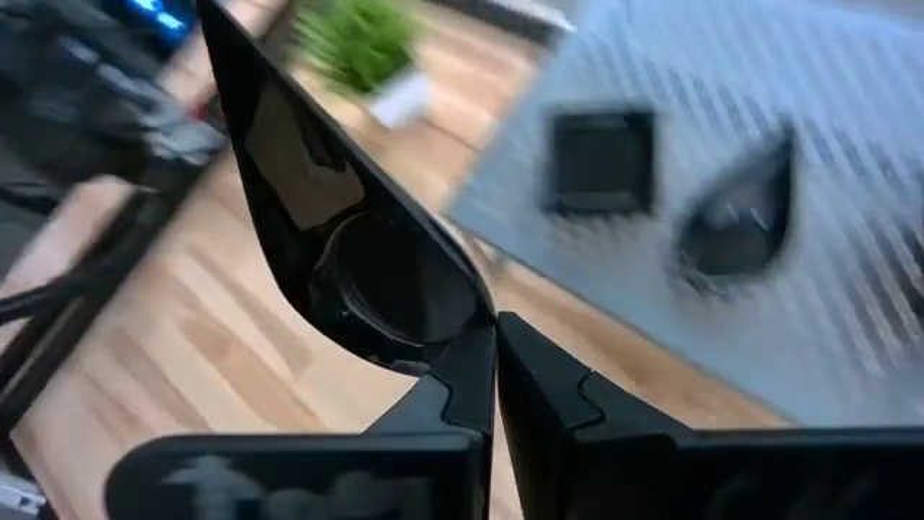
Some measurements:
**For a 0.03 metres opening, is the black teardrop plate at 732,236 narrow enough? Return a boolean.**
false

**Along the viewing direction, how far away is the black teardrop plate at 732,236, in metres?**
It's roughly 0.258 metres from the lens.

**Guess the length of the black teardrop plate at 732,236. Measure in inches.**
About 3.3 inches.

